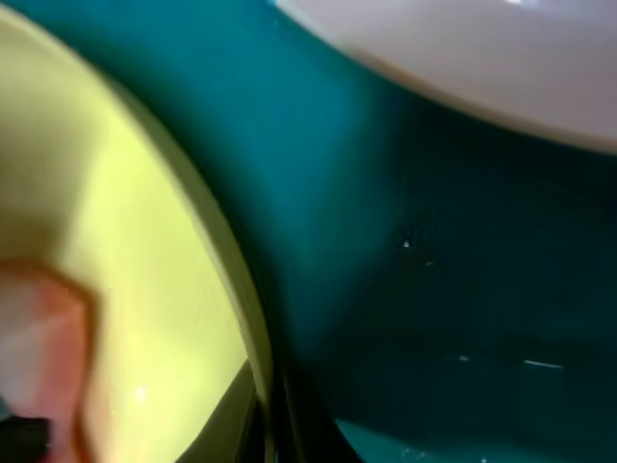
How do the spot at 464,19 and the spot at 18,440 compare, which is closer to the camera?
spot at 464,19
How do the spot at 23,113 and the spot at 589,112 compare, which is closer to the camera?
spot at 589,112
Work out how far the tray floor seen at 441,283 is from the camera's viewpoint. Measure in meters.
0.082
Find the real distance, not the image one, between the spot at 589,112 and the white plate seen at 505,64. Measure in meters.
0.014
